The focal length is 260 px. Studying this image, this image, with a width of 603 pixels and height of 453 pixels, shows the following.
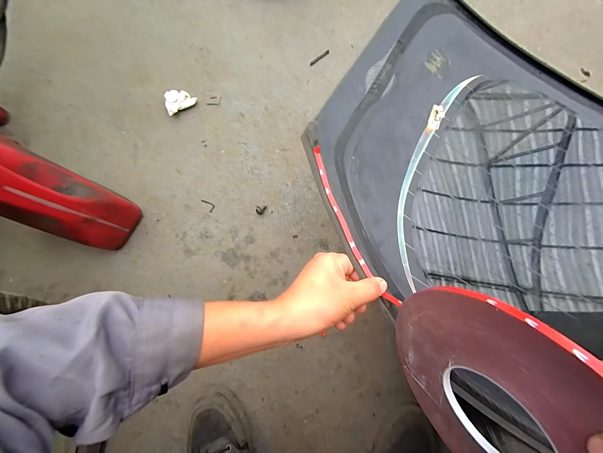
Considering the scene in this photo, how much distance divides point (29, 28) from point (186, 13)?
41.2 cm

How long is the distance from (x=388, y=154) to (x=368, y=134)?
0.034m

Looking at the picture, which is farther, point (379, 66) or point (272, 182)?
point (272, 182)

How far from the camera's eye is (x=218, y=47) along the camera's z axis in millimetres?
648

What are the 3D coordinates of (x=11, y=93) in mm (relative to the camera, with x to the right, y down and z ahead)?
(-704, -323, 627)

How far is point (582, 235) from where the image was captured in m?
0.311

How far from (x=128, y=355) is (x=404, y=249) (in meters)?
0.276

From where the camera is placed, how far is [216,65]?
2.093 ft

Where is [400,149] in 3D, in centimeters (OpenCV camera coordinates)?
(12.1, -9.4, 31.7)

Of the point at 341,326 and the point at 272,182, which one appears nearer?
the point at 341,326

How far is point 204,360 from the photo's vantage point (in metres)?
0.214

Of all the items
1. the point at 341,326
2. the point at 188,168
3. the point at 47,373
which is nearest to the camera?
the point at 47,373

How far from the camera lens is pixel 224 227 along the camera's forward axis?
1.824ft

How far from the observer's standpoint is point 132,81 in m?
0.628

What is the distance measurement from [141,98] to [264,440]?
77.8 cm

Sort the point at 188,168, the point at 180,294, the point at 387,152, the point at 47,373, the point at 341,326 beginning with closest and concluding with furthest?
the point at 47,373 < the point at 341,326 < the point at 387,152 < the point at 180,294 < the point at 188,168

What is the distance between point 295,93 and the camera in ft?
2.033

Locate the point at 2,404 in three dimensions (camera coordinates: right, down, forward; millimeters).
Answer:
(-166, 99, 144)

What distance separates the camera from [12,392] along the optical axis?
148 millimetres

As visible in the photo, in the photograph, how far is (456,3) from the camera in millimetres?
345

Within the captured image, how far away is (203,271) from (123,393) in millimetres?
365

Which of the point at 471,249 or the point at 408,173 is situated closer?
the point at 471,249

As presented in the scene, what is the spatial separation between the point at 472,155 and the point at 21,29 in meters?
1.084
